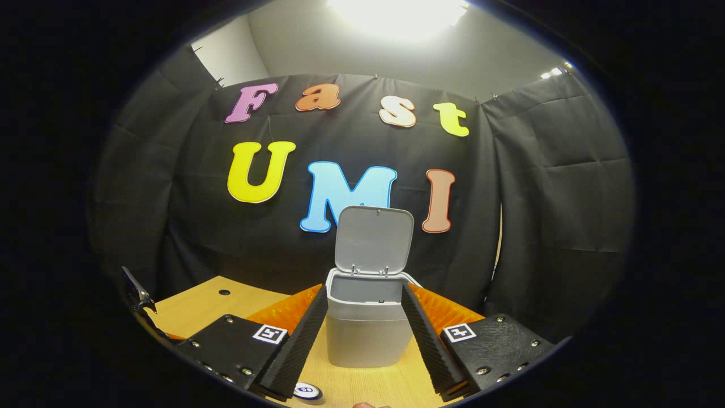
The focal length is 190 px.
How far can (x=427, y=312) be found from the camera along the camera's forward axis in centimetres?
9.7

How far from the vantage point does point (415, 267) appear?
69.3 cm

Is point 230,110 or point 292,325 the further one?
point 230,110

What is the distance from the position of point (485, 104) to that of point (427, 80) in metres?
0.39

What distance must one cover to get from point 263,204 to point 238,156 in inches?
11.03

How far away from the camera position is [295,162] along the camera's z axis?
24.98 inches

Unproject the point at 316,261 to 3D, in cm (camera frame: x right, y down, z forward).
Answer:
(-18.4, 22.1, 63.7)

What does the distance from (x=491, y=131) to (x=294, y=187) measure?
102.6 cm

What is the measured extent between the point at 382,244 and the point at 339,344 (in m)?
0.28

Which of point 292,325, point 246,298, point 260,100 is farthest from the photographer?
point 260,100

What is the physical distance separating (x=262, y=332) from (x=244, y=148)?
31.97 inches

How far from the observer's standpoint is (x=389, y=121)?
702 millimetres

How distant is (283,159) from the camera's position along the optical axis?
62.6 centimetres

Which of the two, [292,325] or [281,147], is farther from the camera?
[281,147]

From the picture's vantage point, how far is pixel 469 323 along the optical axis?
0.07 m

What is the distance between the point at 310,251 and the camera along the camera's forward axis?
0.63 meters

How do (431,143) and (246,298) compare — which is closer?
(246,298)

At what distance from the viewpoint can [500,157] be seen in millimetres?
660

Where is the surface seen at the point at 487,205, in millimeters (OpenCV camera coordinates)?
(550, -23, 680)

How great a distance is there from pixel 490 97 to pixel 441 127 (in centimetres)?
60.8

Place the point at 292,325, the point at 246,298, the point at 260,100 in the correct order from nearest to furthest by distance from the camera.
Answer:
1. the point at 292,325
2. the point at 246,298
3. the point at 260,100

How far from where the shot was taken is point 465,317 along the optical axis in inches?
3.19

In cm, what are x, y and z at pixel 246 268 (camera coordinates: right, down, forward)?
(-50.8, 28.3, 61.0)
